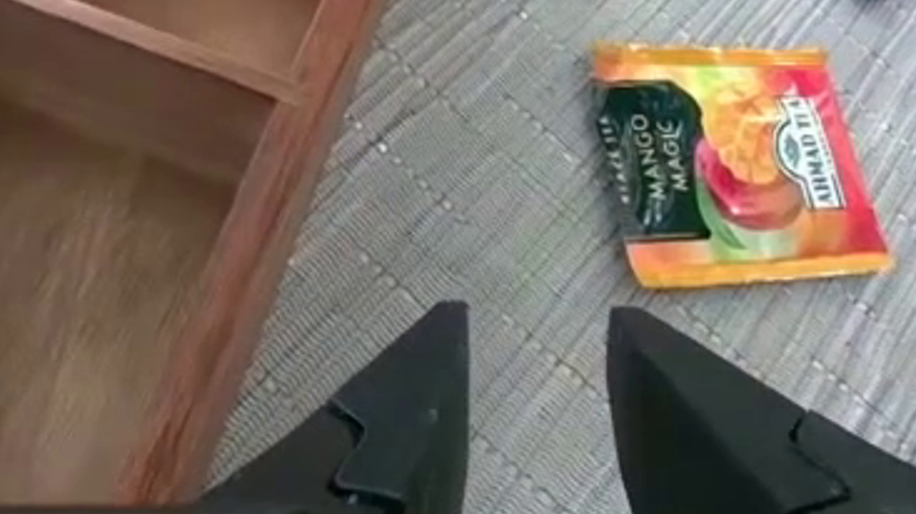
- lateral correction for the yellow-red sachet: Right.
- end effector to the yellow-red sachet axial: 0.10 metres.
